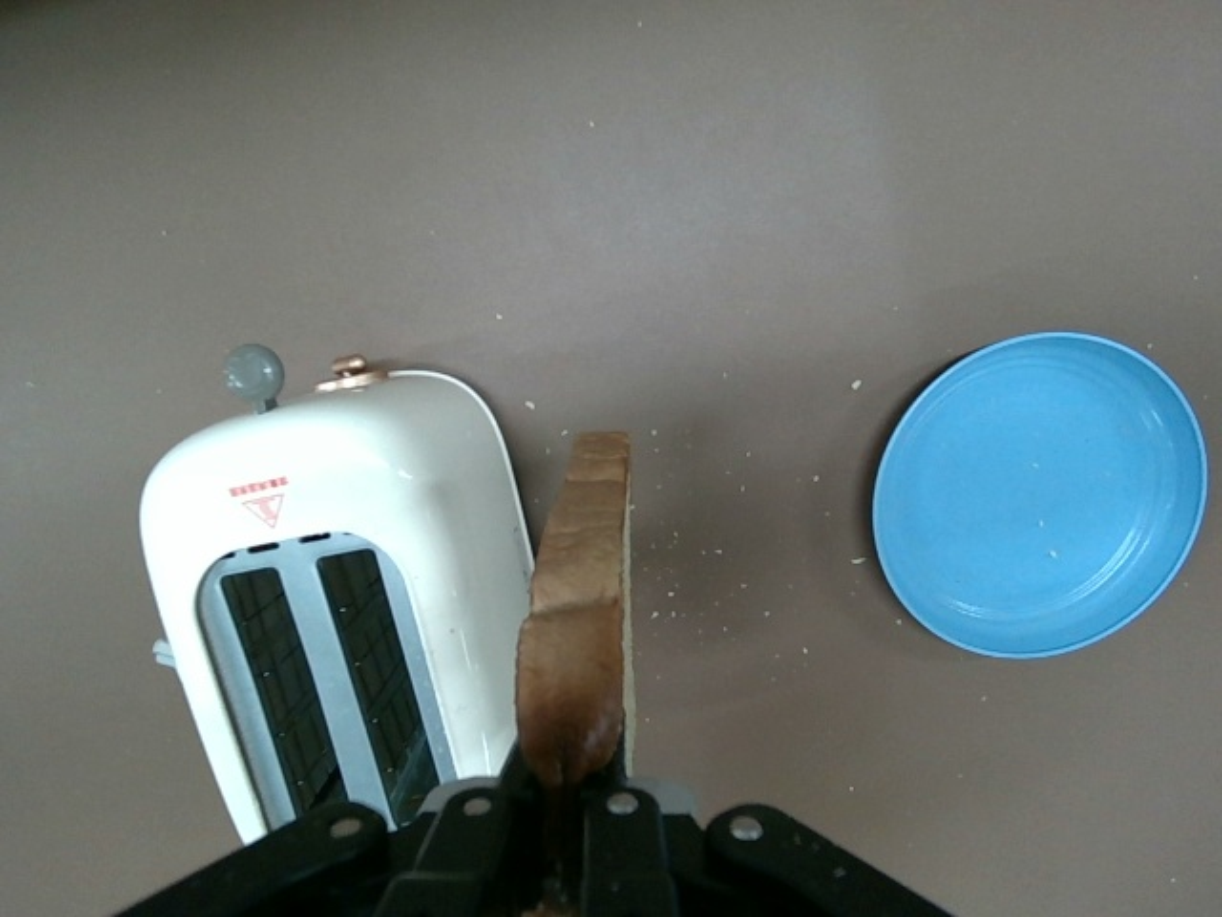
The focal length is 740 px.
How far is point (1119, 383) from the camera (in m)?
0.431
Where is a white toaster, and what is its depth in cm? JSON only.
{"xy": [337, 545], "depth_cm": 29.8}
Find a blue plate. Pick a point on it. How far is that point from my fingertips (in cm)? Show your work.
Where the fingertips would meet: at (571, 746), depth ~ 16.4 cm
Blue plate: at (1041, 486), depth ~ 45.1 cm
Forward = object depth - fingertip depth = 45.1 - 16.4 = 28.7 cm
Right of the fingertips ~ 27.0 cm
Down from the fingertips ~ -5.0 cm
Total distance = sqrt(forward**2 + right**2 + down**2) = sqrt(28.7**2 + 27.0**2 + (-5.0)**2) = 39.7 cm
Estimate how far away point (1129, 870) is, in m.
0.511
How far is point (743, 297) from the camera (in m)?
0.434
